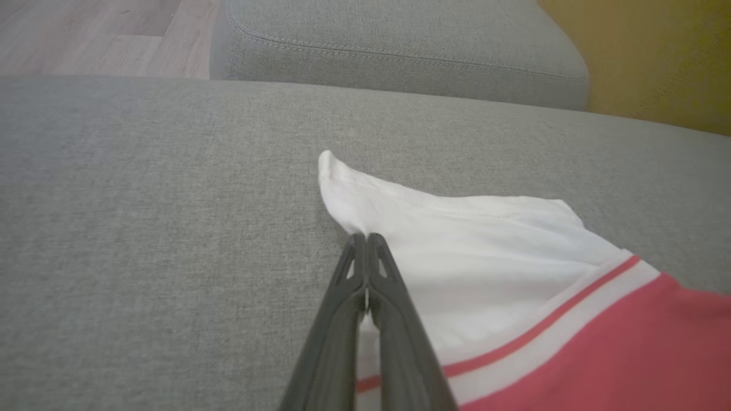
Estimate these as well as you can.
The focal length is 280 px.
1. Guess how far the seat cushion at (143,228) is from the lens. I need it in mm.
about 116 mm
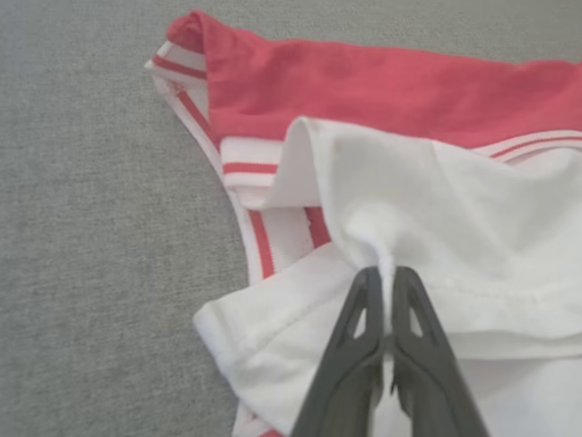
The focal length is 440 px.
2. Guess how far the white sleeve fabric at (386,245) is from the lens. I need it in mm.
about 110 mm
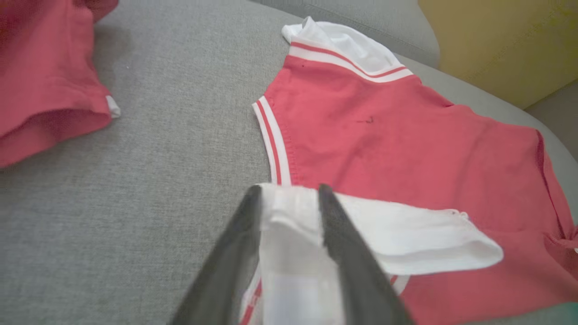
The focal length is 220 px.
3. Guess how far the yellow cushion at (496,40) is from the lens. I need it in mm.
about 475 mm
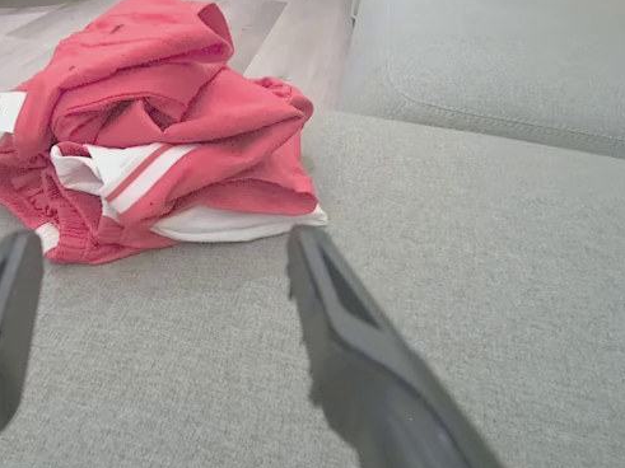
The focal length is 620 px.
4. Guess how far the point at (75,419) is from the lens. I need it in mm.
about 235 mm
